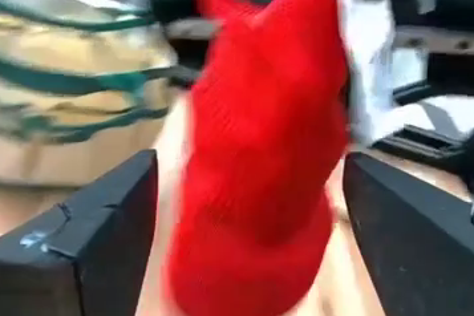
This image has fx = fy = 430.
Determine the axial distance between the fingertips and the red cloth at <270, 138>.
~22 mm
